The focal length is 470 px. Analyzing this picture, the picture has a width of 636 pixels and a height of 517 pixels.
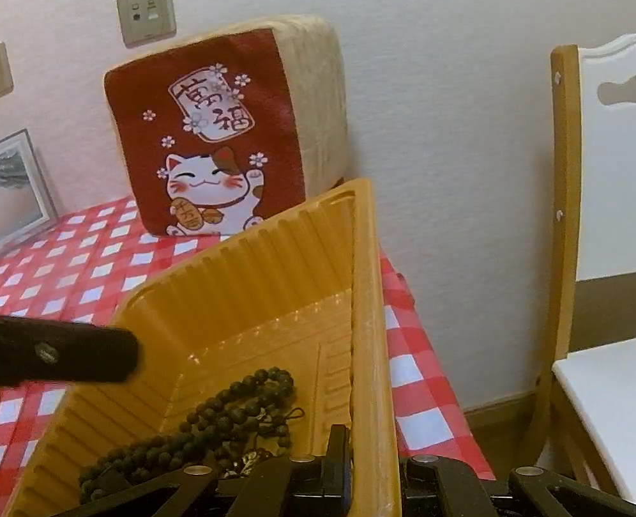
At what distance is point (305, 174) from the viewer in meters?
0.480

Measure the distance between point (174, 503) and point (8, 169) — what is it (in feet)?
2.495

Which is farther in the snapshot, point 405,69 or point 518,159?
point 518,159

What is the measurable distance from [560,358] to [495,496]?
0.757m

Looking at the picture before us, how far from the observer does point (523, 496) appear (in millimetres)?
71

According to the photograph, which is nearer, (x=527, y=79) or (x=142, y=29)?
(x=142, y=29)

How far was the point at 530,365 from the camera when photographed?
1.040 m

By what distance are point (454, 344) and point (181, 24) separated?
812 millimetres

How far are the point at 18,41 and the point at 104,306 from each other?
0.522m

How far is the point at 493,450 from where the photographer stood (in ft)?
3.552

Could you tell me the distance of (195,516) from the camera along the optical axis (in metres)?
0.071

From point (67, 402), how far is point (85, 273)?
359 mm

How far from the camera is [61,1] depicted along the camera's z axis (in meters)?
0.597

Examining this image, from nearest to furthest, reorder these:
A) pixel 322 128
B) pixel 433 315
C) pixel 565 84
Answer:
pixel 322 128 → pixel 565 84 → pixel 433 315

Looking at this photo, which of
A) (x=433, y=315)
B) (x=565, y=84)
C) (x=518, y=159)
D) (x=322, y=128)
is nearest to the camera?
(x=322, y=128)

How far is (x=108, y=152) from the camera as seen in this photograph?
2.367 feet

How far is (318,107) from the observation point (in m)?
0.500

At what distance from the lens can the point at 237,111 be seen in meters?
0.467

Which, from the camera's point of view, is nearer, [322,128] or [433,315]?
[322,128]

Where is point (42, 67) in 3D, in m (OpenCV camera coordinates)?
(-0.451, -0.324, 0.640)

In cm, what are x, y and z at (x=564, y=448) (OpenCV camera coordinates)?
(44.3, 33.6, 72.7)

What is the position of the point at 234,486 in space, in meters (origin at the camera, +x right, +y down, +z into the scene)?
(-0.017, 0.043, 0.083)

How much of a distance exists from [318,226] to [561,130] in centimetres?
48.4
